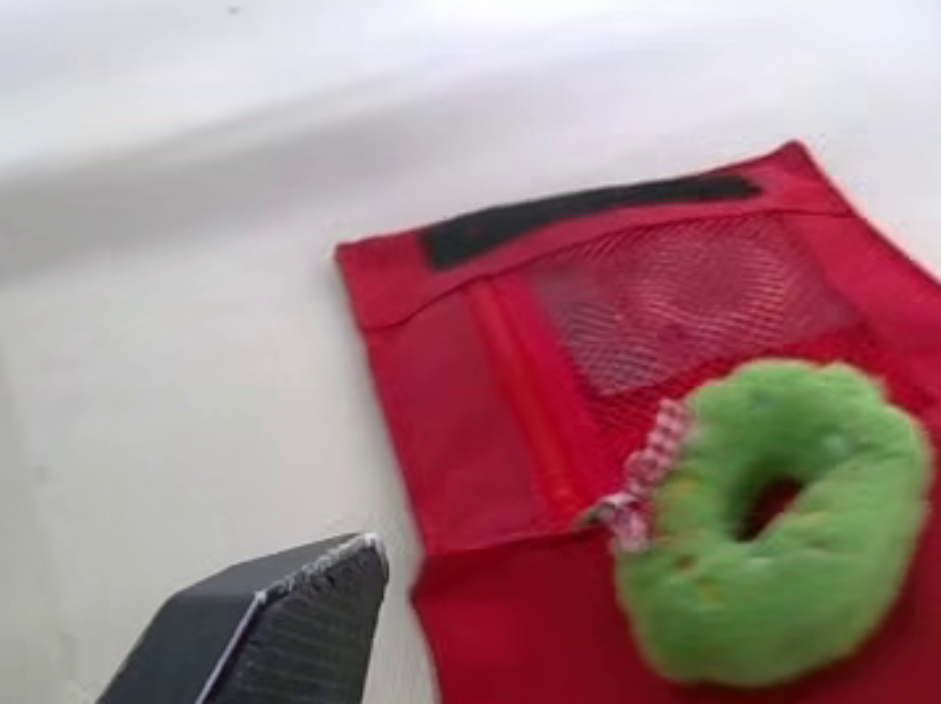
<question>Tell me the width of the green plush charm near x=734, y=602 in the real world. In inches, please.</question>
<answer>2.1 in</answer>
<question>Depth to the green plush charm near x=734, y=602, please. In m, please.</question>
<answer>0.195 m</answer>
